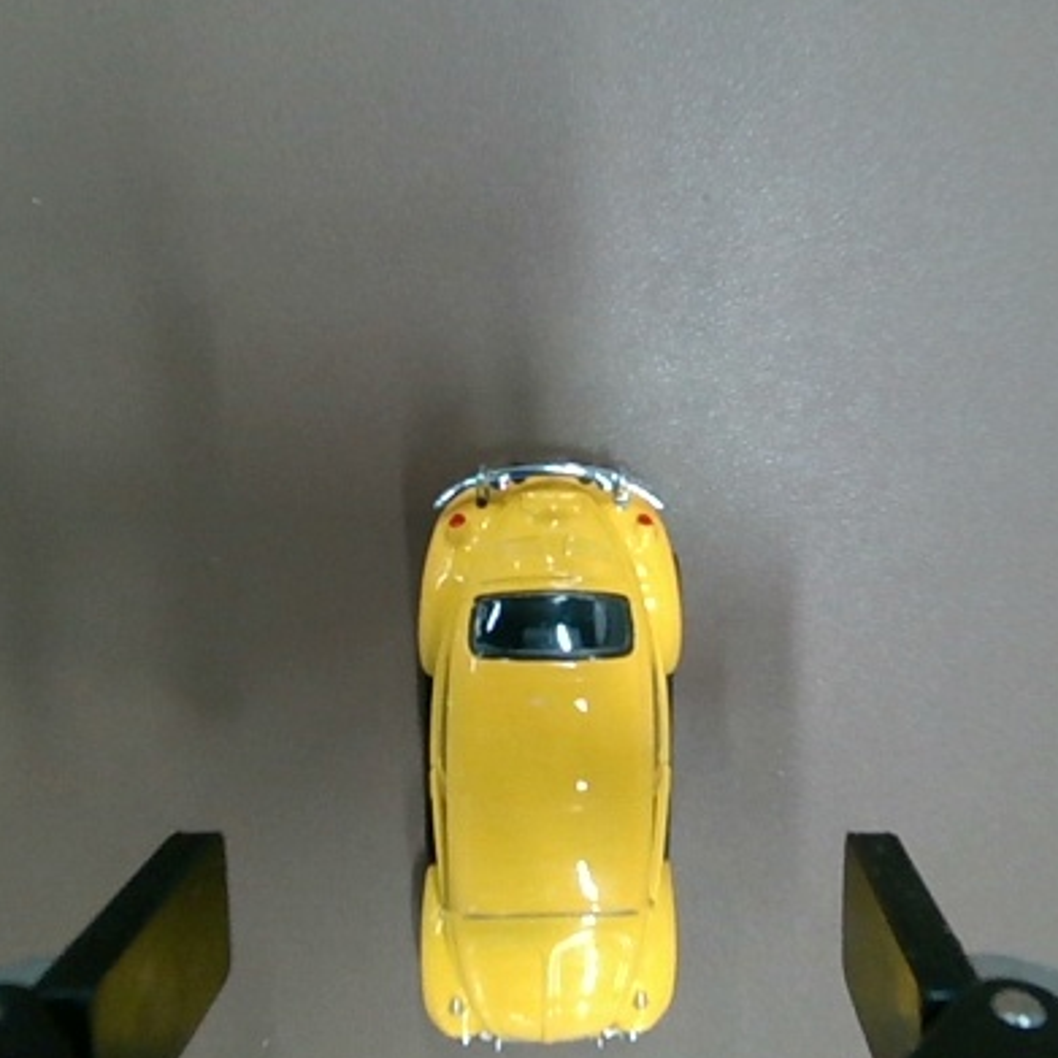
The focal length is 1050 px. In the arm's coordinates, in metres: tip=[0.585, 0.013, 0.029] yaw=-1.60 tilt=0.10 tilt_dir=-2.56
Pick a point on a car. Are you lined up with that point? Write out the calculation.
Car: at (545, 772)
Where the gripper would land: (537, 850)
Gap right in the image ≈ 0.002 m
Gap up in the image ≈ 0.013 m
Image right, in the arm's axes = (cos(yaw), sin(yaw)) = (cos(-1.60), sin(-1.60)) = (-0.029, -1.000)
Image up, in the arm's axes = (-sin(yaw), cos(yaw)) = (1.000, -0.029)
Move = gap right · image right + gap up · image up = 0.002 · (-0.029, -1.000) + 0.013 · (1.000, -0.029) = (0.013, -0.002) m
Goal = tip + move = (0.585, 0.013) + (0.013, -0.002) = (0.598, 0.011) m
Length of the move = √(0.013² + (-0.002)²) = 0.013 m
Lined up (within 0.02 m)? 0.013 < 0.02, so yes
